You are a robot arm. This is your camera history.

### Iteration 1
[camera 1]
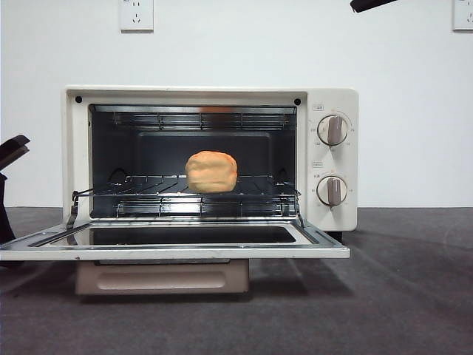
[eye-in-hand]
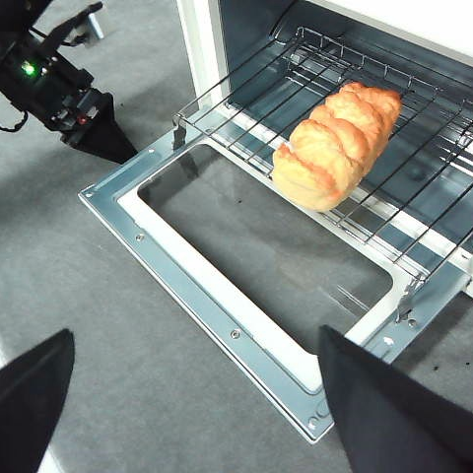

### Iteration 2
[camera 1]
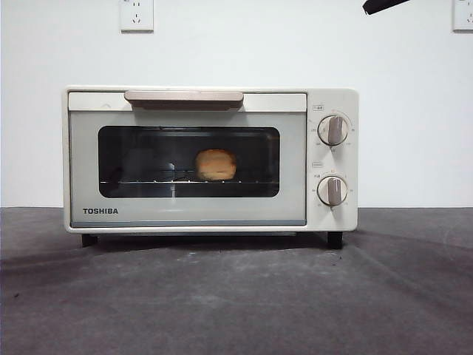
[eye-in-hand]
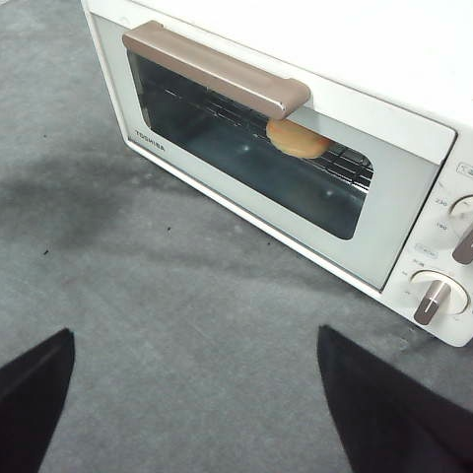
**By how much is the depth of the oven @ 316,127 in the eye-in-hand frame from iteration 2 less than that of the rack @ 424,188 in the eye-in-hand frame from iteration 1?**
109 millimetres

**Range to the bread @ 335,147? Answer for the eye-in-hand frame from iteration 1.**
approximately 296 millimetres

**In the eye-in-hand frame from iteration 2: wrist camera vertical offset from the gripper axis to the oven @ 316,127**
up by 35 millimetres

